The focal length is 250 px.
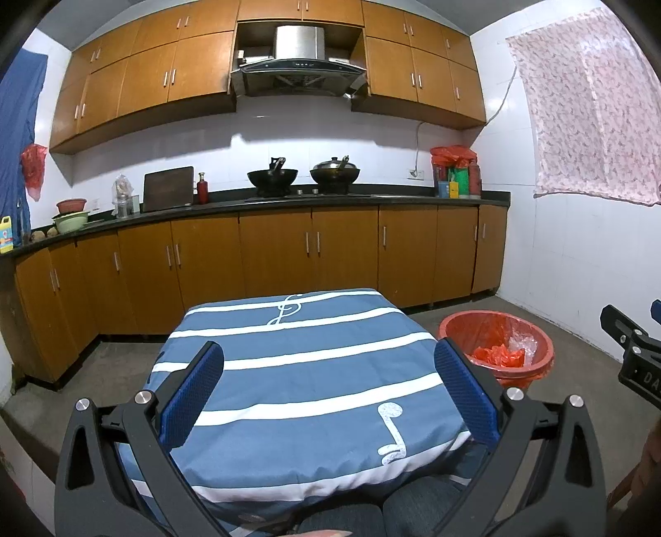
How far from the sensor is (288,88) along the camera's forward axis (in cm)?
144.1

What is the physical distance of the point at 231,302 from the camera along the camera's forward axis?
0.67 meters

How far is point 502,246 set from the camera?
166.3cm

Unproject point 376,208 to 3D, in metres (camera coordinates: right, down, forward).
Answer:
(0.252, -0.329, 1.360)

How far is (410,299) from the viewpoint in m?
1.57

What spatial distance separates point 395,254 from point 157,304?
4.638 ft

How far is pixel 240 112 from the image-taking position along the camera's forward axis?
4.970 ft

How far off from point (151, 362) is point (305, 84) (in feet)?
6.51

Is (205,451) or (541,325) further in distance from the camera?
(541,325)

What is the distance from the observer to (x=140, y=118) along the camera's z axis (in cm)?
113.1

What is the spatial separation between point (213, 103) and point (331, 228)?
1.16 metres

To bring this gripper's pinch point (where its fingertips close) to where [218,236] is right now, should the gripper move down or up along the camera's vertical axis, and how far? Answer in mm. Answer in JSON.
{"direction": "up", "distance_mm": 196}

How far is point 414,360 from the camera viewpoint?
0.41 meters

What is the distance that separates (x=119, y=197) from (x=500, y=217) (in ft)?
9.09

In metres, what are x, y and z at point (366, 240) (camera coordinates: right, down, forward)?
(0.201, -0.157, 1.392)

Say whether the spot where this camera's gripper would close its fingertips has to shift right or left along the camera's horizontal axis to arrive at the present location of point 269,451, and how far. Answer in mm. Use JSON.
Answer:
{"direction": "left", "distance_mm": 70}

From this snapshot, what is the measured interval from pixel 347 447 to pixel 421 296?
1453 mm

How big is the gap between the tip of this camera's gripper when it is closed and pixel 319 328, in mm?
422

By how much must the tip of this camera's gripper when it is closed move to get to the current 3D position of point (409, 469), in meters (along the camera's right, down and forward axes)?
(0.096, 0.207, 0.095)

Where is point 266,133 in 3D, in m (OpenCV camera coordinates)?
(-0.459, -0.969, 1.606)

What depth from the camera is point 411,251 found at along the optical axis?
1476 millimetres

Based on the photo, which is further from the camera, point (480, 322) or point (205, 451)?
point (480, 322)

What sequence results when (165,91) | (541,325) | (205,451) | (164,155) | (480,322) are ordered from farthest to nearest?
(164,155) → (541,325) → (165,91) → (480,322) → (205,451)

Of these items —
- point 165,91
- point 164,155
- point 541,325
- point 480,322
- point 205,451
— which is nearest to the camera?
point 205,451

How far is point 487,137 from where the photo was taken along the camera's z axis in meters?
1.64

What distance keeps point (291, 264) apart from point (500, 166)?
5.838 ft

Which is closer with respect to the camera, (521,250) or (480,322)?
(480,322)
